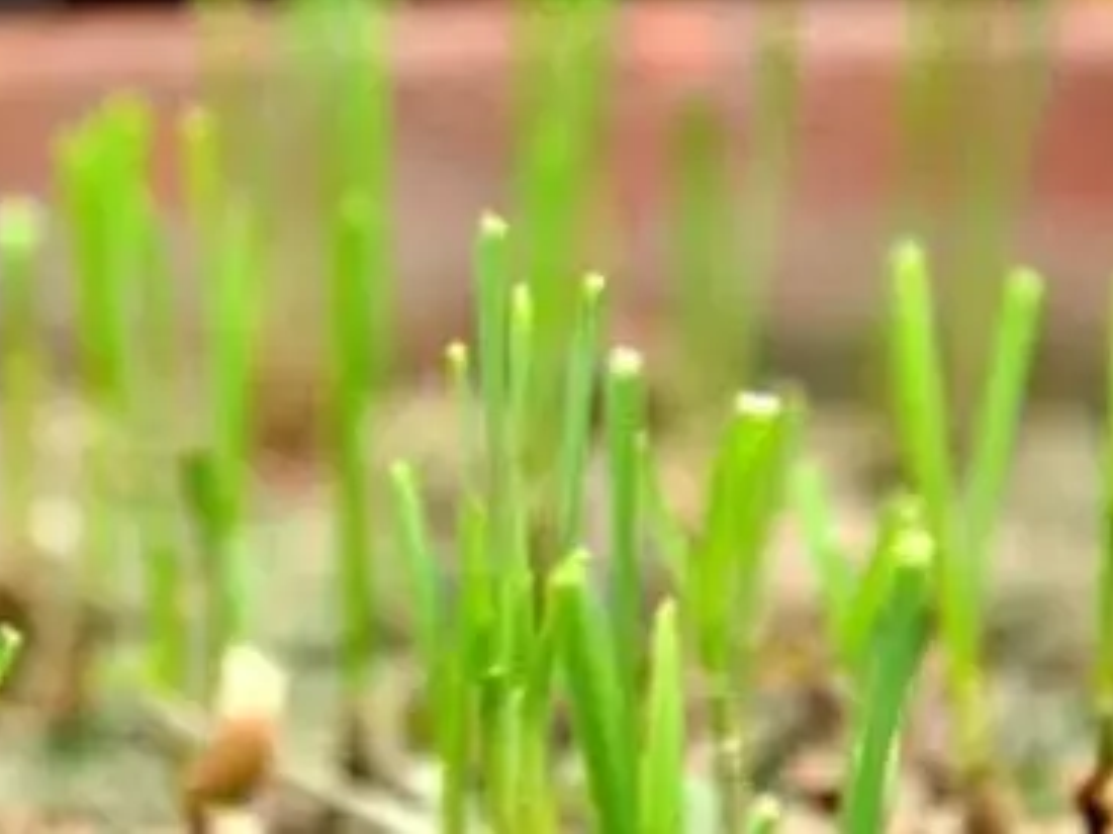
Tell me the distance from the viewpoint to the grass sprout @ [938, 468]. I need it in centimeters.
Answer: about 48.6 centimeters
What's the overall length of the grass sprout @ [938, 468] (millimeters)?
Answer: about 55 millimeters
